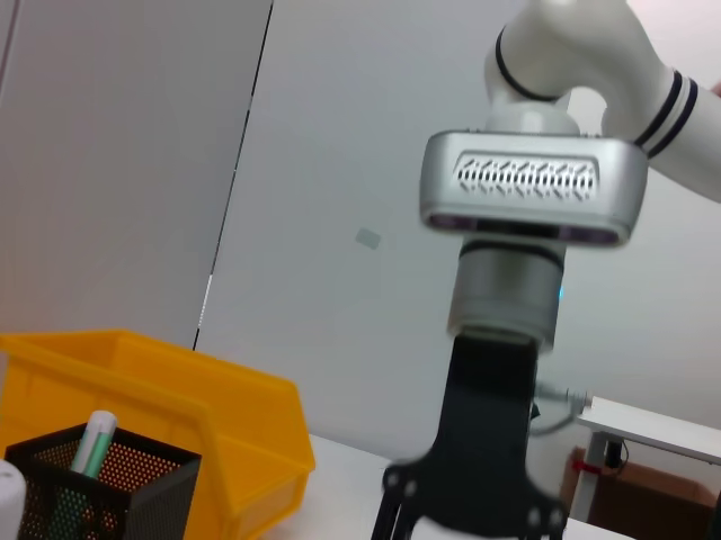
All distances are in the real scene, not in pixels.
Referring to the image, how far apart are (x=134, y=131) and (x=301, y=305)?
1.008 feet

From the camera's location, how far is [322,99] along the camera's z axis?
86.1cm

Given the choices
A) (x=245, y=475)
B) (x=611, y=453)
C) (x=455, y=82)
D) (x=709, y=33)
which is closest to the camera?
(x=245, y=475)

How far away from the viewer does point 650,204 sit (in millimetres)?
2411

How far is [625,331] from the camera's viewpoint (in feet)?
7.936

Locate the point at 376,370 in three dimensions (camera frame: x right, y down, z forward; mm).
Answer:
(30, 122, 851)

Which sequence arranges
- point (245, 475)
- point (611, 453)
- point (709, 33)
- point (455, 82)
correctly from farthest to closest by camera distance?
point (709, 33) → point (611, 453) → point (455, 82) → point (245, 475)

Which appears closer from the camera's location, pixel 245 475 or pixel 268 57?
pixel 245 475

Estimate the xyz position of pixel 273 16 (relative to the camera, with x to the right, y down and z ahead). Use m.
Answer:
(-0.100, -0.323, 0.866)

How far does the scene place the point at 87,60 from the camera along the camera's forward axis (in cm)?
57.8

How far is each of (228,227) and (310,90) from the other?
0.666ft

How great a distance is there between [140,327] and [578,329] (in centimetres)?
198.7

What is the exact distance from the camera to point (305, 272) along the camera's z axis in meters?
0.868

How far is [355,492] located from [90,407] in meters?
0.301

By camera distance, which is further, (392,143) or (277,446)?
(392,143)

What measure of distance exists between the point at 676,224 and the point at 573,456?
0.880m

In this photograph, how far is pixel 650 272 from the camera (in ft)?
7.901

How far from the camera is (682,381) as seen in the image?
2384mm

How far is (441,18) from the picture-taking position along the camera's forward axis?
0.833 metres

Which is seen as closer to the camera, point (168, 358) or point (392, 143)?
point (168, 358)

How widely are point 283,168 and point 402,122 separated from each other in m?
0.161

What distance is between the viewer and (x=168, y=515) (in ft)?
1.165

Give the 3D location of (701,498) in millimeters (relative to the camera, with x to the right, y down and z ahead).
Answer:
(1019, 664, 2027)
